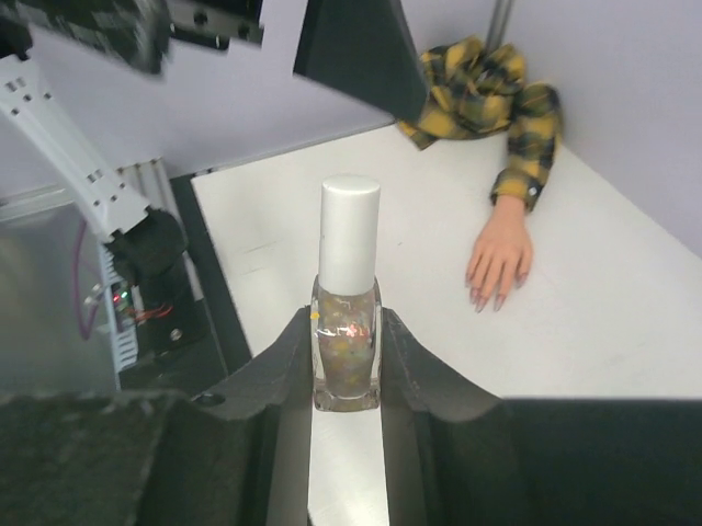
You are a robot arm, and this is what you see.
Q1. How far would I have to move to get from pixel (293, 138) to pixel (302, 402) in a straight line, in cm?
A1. Around 86.2 cm

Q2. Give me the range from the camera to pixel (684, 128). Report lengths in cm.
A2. Around 64.1 cm

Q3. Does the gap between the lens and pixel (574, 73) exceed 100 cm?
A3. No

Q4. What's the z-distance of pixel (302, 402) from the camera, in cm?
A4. Around 10.0 cm

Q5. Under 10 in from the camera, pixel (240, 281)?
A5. No

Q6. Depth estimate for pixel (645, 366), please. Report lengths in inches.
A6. Around 22.1 in

